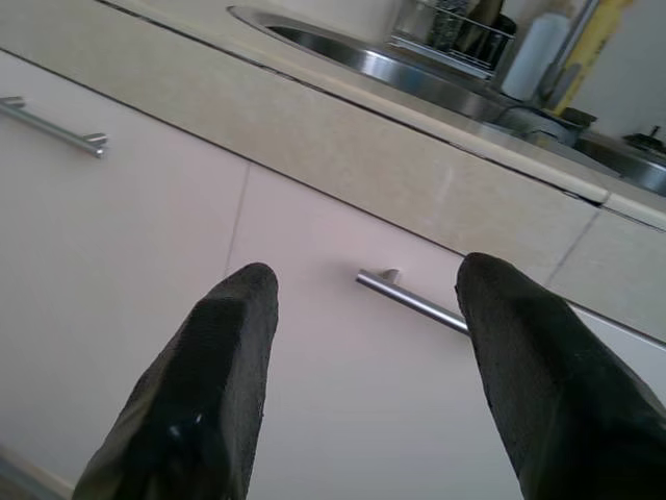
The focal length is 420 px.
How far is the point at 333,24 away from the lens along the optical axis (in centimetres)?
82.0

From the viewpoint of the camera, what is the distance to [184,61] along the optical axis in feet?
1.033

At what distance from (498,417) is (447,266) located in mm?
239

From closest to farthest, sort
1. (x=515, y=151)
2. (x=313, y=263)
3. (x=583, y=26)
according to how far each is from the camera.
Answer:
1. (x=515, y=151)
2. (x=313, y=263)
3. (x=583, y=26)

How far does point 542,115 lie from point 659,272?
42.6 centimetres

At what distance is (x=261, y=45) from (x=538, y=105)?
19.89 inches

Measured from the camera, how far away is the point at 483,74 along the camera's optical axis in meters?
0.711

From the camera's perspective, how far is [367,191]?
30.9 centimetres

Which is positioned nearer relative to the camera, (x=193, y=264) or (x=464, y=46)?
(x=193, y=264)

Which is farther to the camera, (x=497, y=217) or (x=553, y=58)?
(x=553, y=58)

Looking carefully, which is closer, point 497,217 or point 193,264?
point 497,217

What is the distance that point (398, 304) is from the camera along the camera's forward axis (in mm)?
344

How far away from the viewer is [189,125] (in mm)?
340

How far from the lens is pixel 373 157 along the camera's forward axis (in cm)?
29.7

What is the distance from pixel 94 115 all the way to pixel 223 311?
0.381 meters

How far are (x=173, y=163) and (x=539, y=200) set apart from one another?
11.49 inches

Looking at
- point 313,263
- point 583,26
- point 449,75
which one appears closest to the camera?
point 313,263

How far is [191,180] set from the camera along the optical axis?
1.213 feet

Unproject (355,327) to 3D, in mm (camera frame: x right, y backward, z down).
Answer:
(21, -370, 72)

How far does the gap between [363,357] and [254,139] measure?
0.210m

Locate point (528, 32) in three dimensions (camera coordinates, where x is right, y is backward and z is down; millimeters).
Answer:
(319, -682, -344)

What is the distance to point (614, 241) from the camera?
0.867 ft

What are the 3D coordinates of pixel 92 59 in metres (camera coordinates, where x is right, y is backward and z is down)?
(-0.195, -0.342, -0.150)
